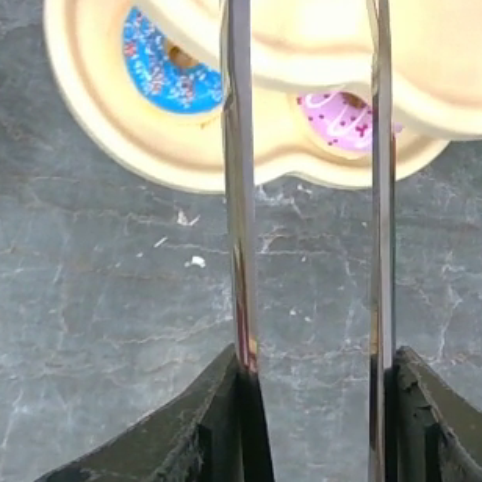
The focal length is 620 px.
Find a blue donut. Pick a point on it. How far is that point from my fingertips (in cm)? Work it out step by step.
Where the fingertips would meet: pixel (318, 359), depth ≈ 14.9 cm
Blue donut: pixel (158, 58), depth ≈ 30.0 cm
Ahead = object depth − fingertip depth = 30.0 − 14.9 = 15.1 cm
Right of the fingertips ≈ -8.1 cm
Down from the fingertips ≈ -13.0 cm
Straight-line distance = √(ahead² + right² + down²) = √(15.1² + (-8.1)² + (-13.0)²) = 21.5 cm
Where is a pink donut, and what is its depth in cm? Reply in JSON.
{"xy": [338, 118], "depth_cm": 33.7}
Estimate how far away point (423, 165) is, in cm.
37.8
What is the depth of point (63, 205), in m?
0.321
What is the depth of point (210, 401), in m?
0.106
